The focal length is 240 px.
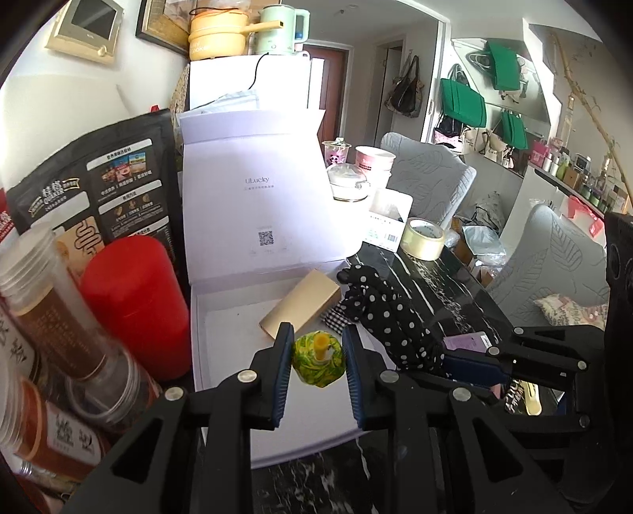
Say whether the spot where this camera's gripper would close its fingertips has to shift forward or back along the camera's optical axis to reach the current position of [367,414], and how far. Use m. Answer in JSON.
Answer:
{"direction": "back", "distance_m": 0.067}

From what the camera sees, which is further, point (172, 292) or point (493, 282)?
point (493, 282)

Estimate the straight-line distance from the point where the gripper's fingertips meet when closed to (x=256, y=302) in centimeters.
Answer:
22.8

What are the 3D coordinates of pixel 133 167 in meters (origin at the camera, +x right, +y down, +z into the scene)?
(-0.210, -0.116, 0.205)

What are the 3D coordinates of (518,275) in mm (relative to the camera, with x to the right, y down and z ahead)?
(514, 20, 453)

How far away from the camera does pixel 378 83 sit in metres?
2.323

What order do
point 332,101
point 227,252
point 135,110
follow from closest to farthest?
1. point 227,252
2. point 135,110
3. point 332,101

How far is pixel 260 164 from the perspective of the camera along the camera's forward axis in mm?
336

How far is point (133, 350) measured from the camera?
0.568ft

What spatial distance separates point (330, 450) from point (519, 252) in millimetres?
612

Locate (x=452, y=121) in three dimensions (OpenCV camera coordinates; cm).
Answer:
(108.2, -115.6, 143.4)

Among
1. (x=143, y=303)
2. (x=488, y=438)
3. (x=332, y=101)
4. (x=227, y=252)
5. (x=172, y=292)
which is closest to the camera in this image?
(x=488, y=438)

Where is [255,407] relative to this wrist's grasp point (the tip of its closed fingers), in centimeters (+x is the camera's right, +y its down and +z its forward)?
(-1.9, 1.0, -6.4)

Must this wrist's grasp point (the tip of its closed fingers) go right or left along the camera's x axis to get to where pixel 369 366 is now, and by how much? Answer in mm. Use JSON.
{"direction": "right", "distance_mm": 21}

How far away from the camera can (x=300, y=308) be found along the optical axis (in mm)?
280

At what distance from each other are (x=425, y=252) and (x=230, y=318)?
15.42 inches

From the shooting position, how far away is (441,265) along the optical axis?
18.53 inches

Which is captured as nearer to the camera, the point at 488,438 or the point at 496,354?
the point at 488,438

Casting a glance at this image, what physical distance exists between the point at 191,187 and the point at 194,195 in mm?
14

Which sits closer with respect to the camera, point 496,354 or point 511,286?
point 496,354

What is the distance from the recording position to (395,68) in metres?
2.023

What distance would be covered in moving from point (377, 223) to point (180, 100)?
555mm

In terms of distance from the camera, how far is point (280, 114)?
31.5 cm

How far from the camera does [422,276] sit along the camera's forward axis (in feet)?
1.424

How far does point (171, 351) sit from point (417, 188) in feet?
2.459

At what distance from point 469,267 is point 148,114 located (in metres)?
1.882

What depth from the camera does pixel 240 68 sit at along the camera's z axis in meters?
0.621
